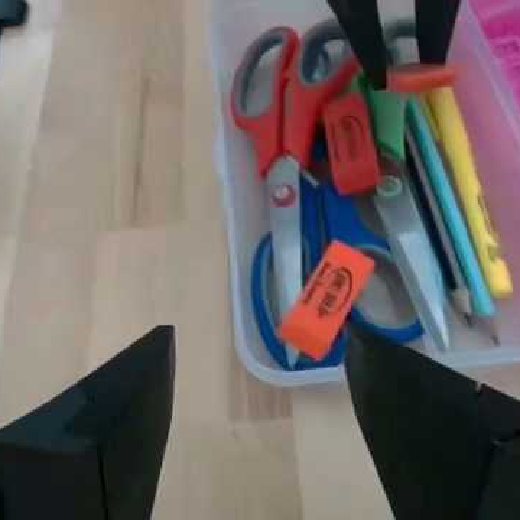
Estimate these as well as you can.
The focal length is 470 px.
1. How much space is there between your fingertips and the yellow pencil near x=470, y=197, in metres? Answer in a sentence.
Measured from the fingertips, the yellow pencil near x=470, y=197 is 0.155m away.
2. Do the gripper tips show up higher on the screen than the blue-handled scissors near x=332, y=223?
No.
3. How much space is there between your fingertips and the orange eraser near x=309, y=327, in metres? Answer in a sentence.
Measured from the fingertips, the orange eraser near x=309, y=327 is 0.079m away.
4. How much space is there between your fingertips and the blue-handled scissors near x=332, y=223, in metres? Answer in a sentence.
Measured from the fingertips, the blue-handled scissors near x=332, y=223 is 0.118m away.
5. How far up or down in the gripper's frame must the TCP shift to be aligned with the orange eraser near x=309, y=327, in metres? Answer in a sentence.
The gripper's vertical error to the orange eraser near x=309, y=327, expressed in its own frame, is 0.032m down.
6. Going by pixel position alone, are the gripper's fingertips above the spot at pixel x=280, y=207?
No.
